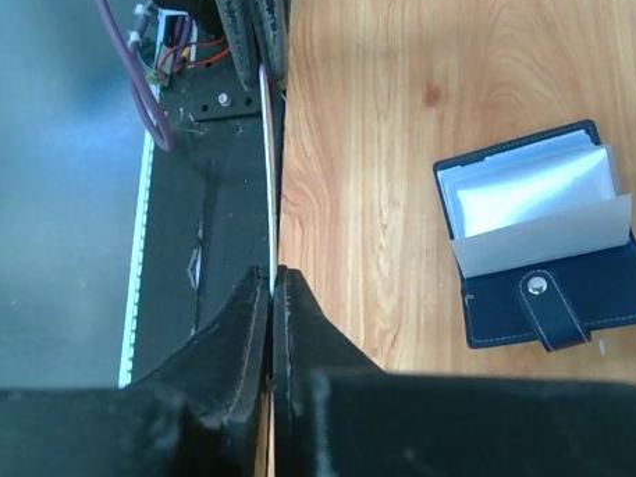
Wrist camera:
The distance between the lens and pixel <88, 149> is 53.3 centimetres.
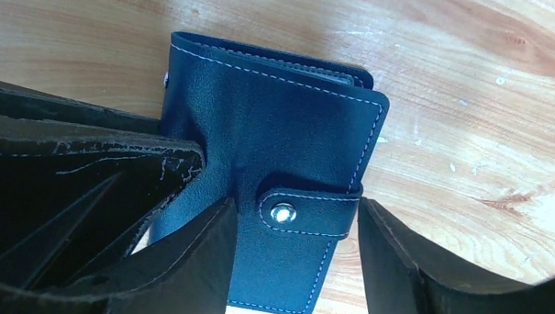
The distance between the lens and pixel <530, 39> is 14.6 centimetres.
